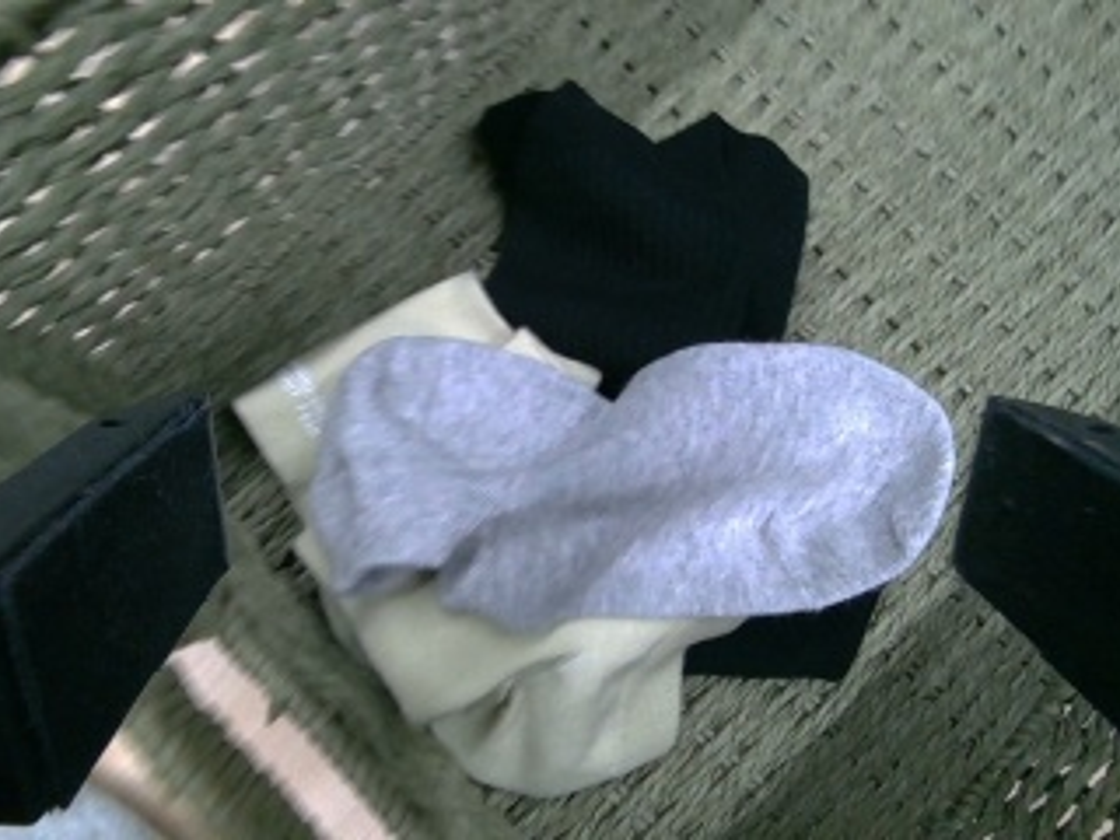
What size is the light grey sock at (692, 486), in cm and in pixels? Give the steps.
Real span ≈ 14.5 cm
Edge pixels: (313, 483), (946, 489)
Span in the image = √((946 − 313)² + (489 − 483)²) = 633 px
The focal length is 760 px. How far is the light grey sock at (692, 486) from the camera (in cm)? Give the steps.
Distance from the camera = focal length × real span ÷ span in the image = 760 × 14.5 ÷ 633 = 17.4 cm
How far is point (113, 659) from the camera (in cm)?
7.3
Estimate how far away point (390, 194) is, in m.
0.235
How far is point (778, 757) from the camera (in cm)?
21.3
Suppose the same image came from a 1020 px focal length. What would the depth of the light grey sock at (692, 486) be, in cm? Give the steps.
Distance from the camera = focal length × real span ÷ span in the image = 1020 × 14.5 ÷ 633 = 23.4 cm
